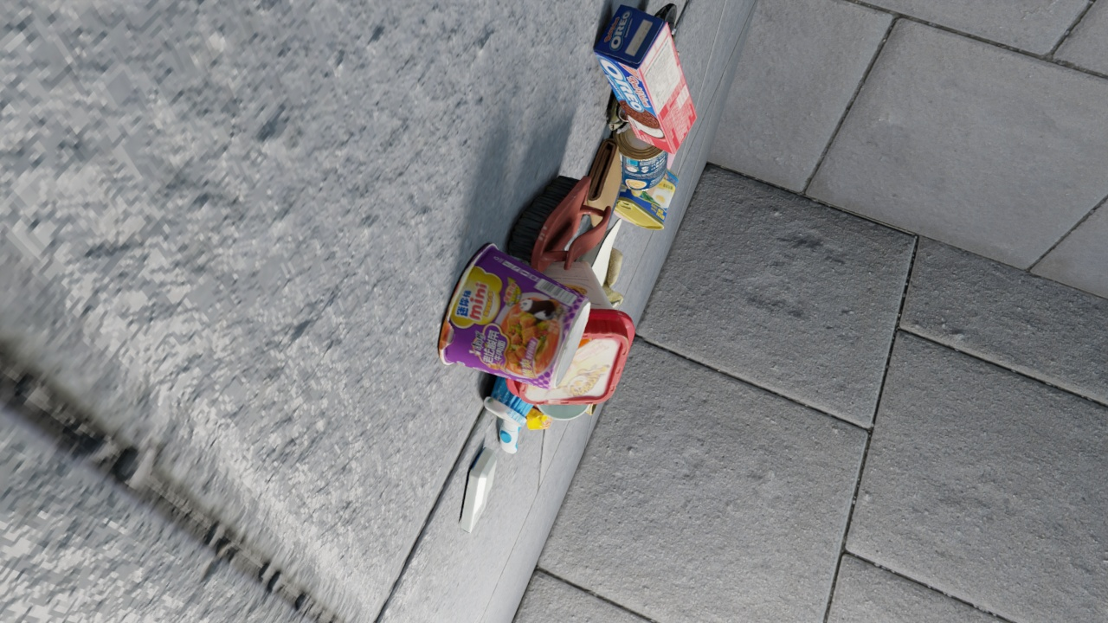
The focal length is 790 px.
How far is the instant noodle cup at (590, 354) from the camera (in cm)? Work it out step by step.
Opposite edges: (586, 263), (535, 404)
Real size across the view ≈ 15.1 cm
Size in the image = √((586 − 535)² + (404 − 263)²) = 150 px
Distance = focal length × real size ÷ size in the image = 790 × 15.1 ÷ 150 = 79.5 cm
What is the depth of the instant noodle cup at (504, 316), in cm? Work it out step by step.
Opposite edges: (450, 297), (575, 351)
Real size across the view ≈ 11.5 cm
Size in the image = √((575 − 450)² + (351 − 297)²) = 136 px
Distance = focal length × real size ÷ size in the image = 790 × 11.5 ÷ 136 = 66.8 cm
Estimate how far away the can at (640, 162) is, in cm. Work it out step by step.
Opposite edges: (629, 126), (629, 189)
Real size across the view ≈ 8.5 cm
Size in the image = 189 − 126 = 63 px
Distance = focal length × real size ÷ size in the image = 790 × 8.5 ÷ 63 = 106.6 cm
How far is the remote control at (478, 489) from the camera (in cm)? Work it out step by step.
Opposite edges: (488, 447), (466, 532)
Real size across the view ≈ 11.1 cm
Size in the image = √((488 − 466)² + (532 − 447)²) = 88 px
Distance = focal length × real size ÷ size in the image = 790 × 11.1 ÷ 88 = 99.6 cm
